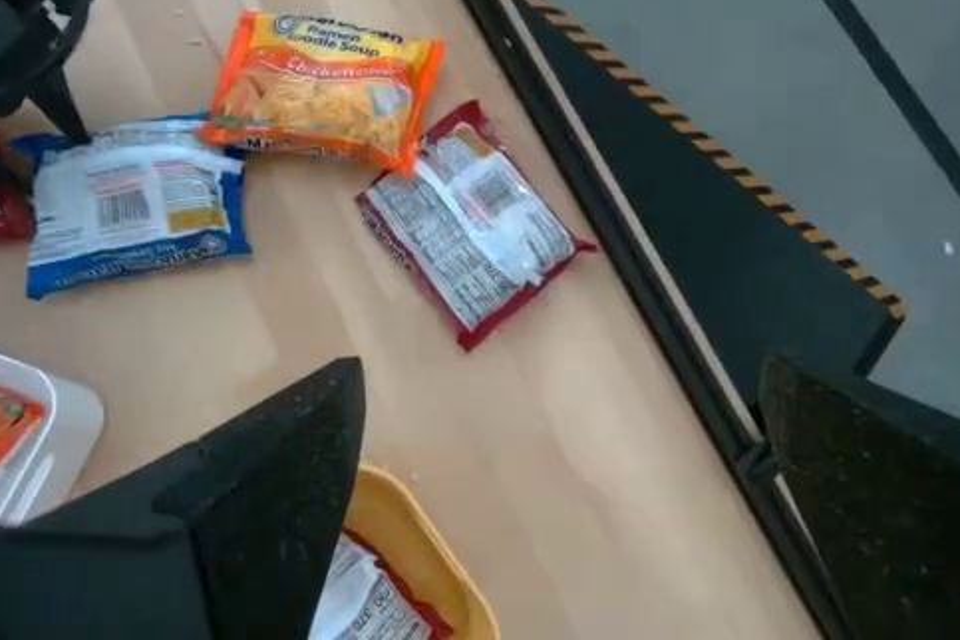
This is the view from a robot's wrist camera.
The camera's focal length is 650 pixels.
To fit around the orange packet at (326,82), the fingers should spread 9.9 cm.
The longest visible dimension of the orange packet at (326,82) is 14.2 cm.
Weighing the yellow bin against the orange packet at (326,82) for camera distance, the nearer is the yellow bin.
